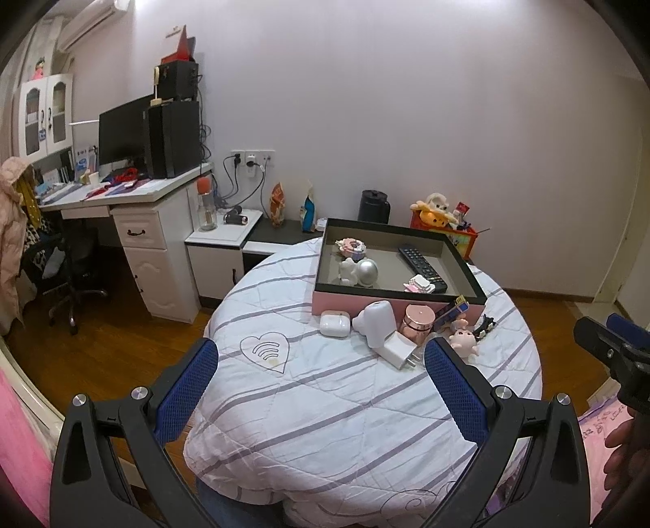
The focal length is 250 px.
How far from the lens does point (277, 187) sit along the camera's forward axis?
1.226 meters

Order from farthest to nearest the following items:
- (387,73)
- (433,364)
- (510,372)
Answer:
1. (387,73)
2. (510,372)
3. (433,364)

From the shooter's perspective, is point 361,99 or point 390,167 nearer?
point 361,99

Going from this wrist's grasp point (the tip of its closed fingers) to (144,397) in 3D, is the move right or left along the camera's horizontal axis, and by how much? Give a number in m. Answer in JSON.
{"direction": "left", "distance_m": 0.057}

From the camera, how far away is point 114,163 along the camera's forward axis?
1.136 meters

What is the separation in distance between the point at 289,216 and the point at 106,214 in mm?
997

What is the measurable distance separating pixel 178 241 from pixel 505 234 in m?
1.925

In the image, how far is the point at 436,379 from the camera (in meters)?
0.092

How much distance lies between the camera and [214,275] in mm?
1190

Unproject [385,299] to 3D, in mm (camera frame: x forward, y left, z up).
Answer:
(349, -96, -47)

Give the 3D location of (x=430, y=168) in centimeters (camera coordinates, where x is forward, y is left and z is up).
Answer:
(117.9, -60.1, 52.9)

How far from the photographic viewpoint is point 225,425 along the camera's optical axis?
0.767 feet

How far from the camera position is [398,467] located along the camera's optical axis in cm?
18.7

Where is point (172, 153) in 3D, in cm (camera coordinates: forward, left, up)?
(91.0, 66.3, 51.4)

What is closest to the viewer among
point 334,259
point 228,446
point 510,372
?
point 228,446

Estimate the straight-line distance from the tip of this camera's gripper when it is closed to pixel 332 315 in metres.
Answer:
0.228

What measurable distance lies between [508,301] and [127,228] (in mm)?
1363

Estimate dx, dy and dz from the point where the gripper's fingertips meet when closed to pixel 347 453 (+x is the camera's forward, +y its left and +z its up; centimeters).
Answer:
(7.4, -3.0, -15.7)

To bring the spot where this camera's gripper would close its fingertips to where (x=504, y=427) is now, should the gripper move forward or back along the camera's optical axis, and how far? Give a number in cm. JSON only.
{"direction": "back", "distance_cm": 8.5}

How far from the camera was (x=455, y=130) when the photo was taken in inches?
41.05

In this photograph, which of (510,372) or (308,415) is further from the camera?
(510,372)

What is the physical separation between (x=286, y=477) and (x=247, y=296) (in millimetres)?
278

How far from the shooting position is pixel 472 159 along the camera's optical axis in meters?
1.110

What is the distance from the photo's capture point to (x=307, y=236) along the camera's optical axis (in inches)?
48.84

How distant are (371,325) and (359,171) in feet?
3.581

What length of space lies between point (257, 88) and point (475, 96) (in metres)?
1.160

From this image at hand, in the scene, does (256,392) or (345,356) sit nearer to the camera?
(256,392)
